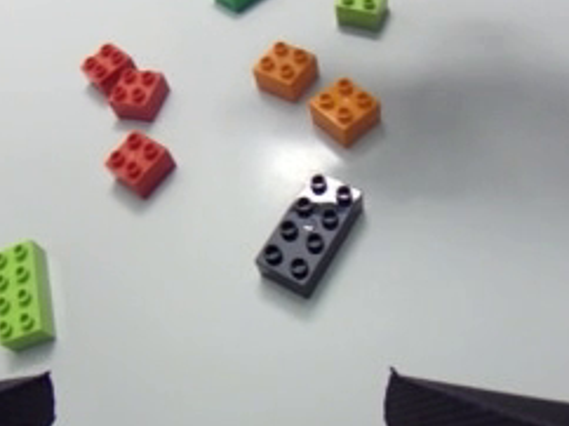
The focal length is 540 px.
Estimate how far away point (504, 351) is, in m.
0.240
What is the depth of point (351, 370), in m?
0.259
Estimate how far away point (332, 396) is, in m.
0.256
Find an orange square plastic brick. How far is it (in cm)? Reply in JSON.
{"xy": [346, 109], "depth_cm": 30.2}
